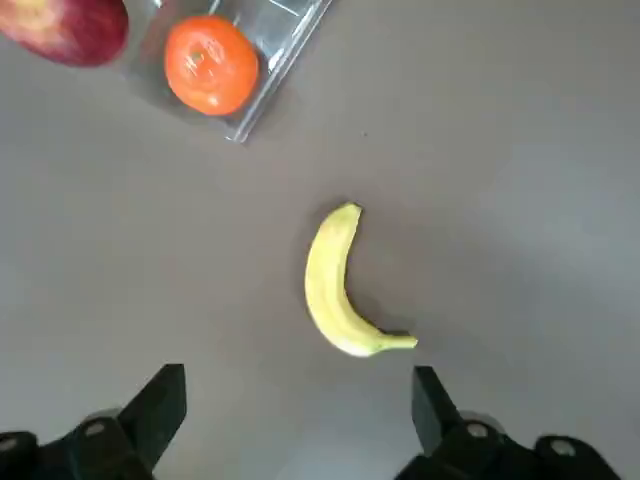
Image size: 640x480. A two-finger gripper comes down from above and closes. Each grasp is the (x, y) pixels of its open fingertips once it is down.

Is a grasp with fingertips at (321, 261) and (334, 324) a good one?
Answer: No

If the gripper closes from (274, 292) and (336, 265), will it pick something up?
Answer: No

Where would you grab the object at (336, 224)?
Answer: [[302, 308], [356, 287]]

